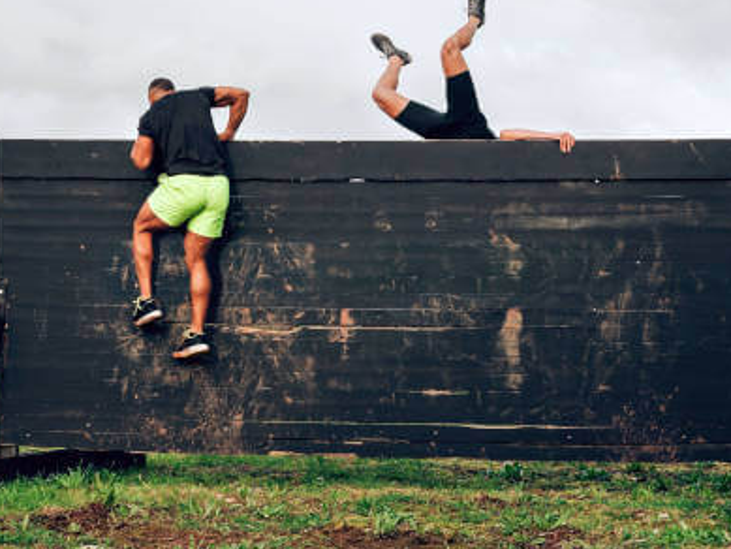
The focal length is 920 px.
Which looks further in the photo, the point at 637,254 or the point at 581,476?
the point at 581,476

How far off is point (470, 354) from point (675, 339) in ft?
4.11

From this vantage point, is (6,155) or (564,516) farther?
(6,155)

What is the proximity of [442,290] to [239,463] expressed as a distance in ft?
8.46

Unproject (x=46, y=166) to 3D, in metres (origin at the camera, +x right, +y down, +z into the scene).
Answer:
(-2.10, -0.71, 6.07)

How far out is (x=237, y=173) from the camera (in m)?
5.89

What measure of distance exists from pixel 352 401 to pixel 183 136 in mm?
1954

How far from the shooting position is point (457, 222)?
18.7ft

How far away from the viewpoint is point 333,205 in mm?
5804

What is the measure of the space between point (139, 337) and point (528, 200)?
262 centimetres

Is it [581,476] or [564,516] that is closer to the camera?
[564,516]

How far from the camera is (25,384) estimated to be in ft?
19.9

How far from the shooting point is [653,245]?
5606mm

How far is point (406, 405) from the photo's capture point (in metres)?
5.67

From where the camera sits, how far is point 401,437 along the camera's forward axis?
18.5ft

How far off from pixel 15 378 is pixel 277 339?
1.78 meters

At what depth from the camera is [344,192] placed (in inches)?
228

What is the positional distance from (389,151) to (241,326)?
1.45 m

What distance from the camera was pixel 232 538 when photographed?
176 inches

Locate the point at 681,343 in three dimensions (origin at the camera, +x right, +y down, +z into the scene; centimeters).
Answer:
(193, 42, 557)

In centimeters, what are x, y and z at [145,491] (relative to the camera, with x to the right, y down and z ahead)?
(-132, 131, 558)
